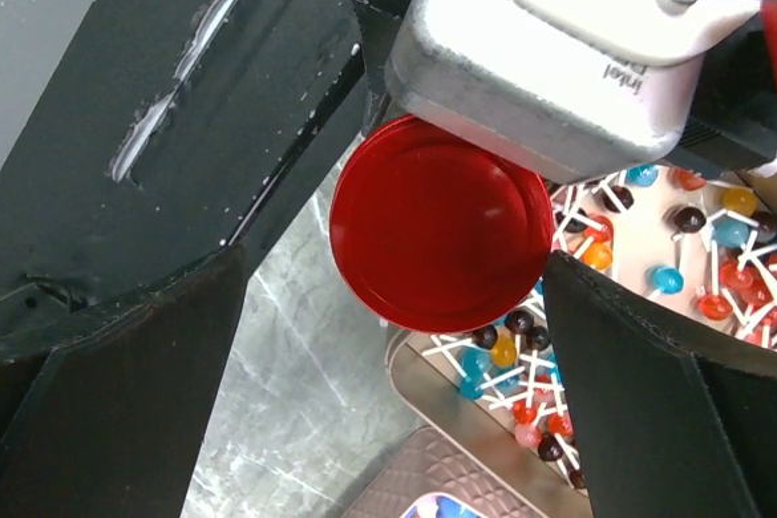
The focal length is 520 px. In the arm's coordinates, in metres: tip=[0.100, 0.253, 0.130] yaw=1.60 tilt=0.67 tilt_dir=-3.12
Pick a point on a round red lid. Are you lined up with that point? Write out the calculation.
Round red lid: pixel (441, 225)
Where the gripper would land if lowered vertically: (390, 261)
Gap right in the picture ≈ 0.015 m
Gap up in the picture ≈ 0.011 m
Picture right, in the arm's axes = (cos(yaw), sin(yaw)) = (cos(1.60), sin(1.60)) = (-0.029, 1.000)
Picture up, in the arm's axes = (-sin(yaw), cos(yaw)) = (-1.000, -0.029)
Move = gap right × picture right + gap up × picture up = 0.015 × (-0.029, 1.000) + 0.011 × (-1.000, -0.029) = (-0.011, 0.015) m
New position = tip + move = (0.100, 0.253) + (-0.011, 0.015) = (0.089, 0.268) m
Length of the move = √((-0.011)² + 0.015²) = 0.019 m
Lined up (within 0.02 m)? 0.019 < 0.02, so yes
